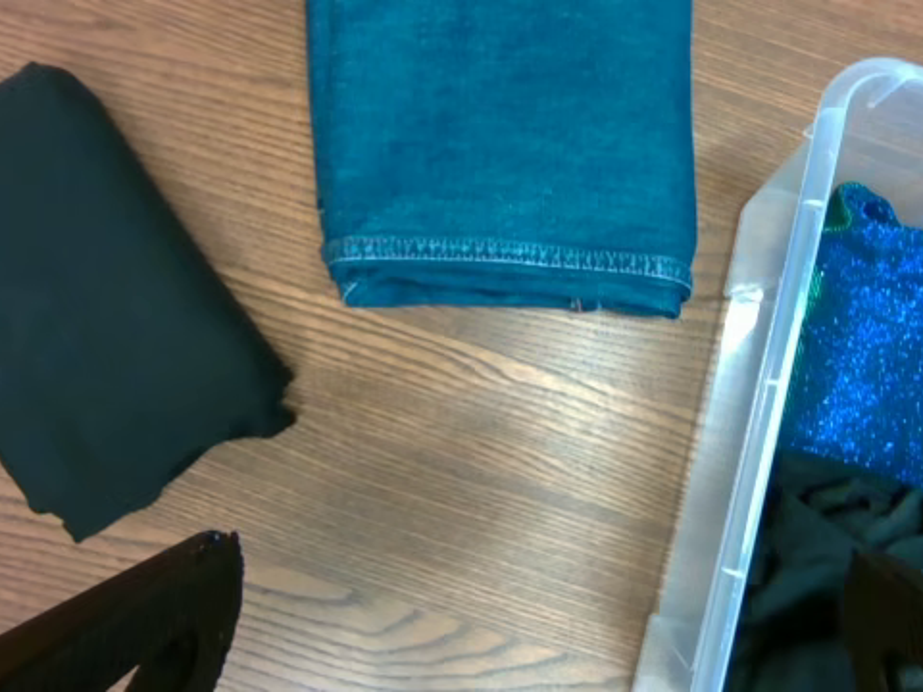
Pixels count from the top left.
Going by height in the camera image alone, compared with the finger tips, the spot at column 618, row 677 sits lower.
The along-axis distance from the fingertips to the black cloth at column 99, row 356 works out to 22.1 centimetres.
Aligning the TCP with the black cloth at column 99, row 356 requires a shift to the left.
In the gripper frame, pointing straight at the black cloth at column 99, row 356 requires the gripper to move down.
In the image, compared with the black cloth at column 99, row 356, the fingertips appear lower.
